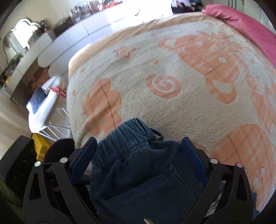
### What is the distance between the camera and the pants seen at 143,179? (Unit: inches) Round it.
That's 4 inches.

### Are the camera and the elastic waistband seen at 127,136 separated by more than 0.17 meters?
no

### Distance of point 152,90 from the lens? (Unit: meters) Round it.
It's about 0.19 meters away.

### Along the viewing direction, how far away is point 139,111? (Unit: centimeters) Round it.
Depth: 18 centimeters.

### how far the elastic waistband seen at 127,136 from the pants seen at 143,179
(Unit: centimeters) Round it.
Just about 5 centimeters.

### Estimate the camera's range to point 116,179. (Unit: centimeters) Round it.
It's about 9 centimeters away.

